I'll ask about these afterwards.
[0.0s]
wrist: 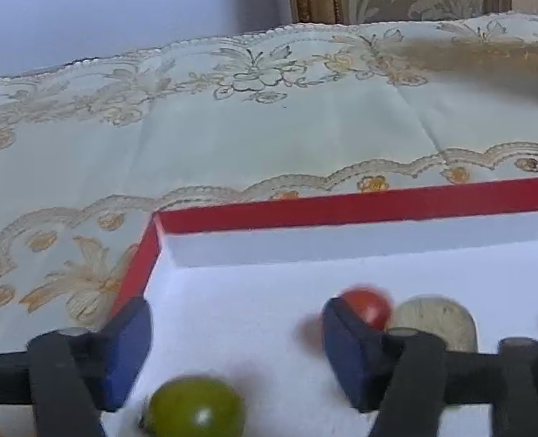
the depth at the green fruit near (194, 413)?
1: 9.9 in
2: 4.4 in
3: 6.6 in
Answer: 3
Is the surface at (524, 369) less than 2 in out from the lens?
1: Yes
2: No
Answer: 2
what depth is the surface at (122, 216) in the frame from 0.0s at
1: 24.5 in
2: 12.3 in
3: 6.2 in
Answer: 2
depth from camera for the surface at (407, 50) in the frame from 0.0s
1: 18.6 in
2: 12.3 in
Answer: 1
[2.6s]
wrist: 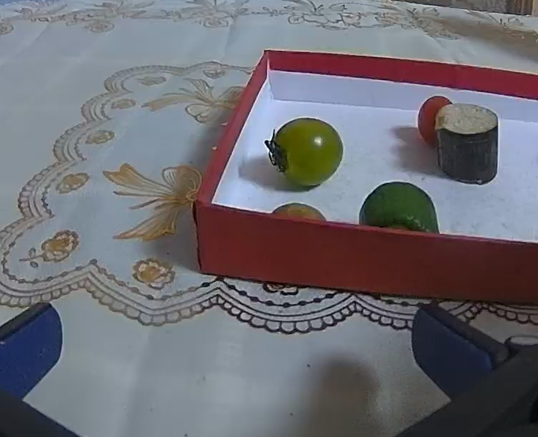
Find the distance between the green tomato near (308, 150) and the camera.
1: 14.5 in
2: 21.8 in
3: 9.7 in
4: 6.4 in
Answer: 3
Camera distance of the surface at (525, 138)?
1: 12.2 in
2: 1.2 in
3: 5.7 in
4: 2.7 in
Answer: 1
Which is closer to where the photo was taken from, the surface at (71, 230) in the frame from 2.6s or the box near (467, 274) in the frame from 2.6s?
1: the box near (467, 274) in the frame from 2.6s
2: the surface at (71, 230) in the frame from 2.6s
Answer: 1
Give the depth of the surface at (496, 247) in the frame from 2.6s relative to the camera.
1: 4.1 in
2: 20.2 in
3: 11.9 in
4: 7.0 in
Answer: 4
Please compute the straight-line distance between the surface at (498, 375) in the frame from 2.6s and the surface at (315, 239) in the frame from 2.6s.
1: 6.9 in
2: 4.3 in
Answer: 2
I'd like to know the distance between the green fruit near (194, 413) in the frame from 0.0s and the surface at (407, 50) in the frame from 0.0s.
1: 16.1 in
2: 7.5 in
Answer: 1
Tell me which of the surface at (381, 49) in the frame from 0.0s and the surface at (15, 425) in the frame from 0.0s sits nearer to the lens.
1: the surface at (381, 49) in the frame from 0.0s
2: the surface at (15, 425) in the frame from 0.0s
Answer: 2
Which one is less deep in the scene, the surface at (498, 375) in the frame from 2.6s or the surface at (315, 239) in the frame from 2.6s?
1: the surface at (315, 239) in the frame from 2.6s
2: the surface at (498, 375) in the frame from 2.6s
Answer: 2
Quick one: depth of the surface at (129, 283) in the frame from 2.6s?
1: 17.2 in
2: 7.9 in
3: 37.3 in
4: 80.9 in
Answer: 2
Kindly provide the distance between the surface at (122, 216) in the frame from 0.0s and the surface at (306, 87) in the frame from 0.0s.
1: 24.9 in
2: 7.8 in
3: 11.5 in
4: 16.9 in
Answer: 2
